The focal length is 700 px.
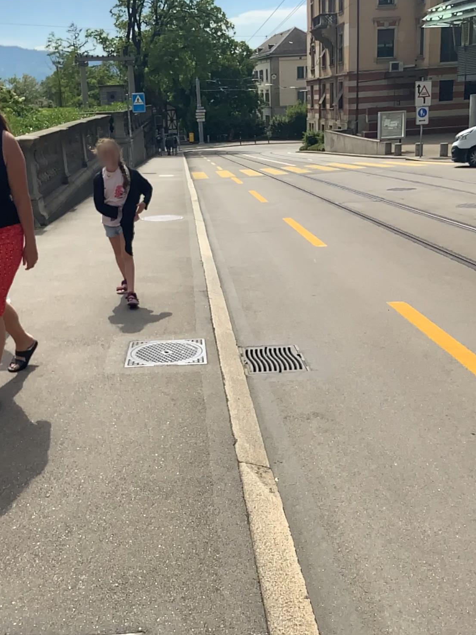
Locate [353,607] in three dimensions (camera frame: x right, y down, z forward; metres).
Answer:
(0.36, 0.91, 2.25)

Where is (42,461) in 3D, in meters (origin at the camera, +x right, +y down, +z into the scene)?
(-0.85, 0.62, 3.04)

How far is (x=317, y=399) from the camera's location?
3870 millimetres

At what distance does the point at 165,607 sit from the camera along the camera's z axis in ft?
6.99

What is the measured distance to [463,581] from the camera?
7.76ft

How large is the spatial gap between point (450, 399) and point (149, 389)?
162 cm

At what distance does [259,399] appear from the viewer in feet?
13.0

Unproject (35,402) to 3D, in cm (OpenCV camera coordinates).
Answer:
(-107, 45, 368)

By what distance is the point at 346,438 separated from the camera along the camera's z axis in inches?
134

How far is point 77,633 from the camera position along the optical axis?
79.3 inches

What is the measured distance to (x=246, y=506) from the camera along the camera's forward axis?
2673mm

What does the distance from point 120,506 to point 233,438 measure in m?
0.69

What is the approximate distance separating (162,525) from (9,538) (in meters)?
0.54

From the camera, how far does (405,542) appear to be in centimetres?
258

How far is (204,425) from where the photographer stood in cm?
337
